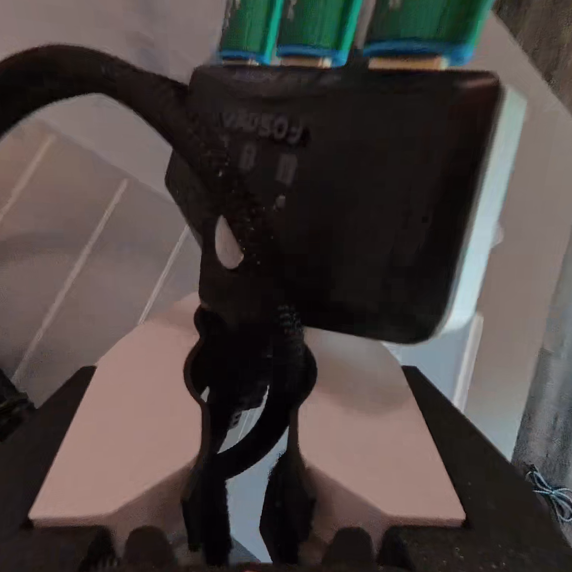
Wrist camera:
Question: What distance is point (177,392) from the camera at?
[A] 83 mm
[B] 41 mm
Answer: [A]

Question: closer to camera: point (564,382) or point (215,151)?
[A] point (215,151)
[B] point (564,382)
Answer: [A]

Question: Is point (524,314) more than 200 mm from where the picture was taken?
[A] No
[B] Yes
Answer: [B]

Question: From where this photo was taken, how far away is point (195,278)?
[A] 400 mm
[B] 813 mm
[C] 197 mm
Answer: [C]

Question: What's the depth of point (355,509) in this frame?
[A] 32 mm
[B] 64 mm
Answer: [B]

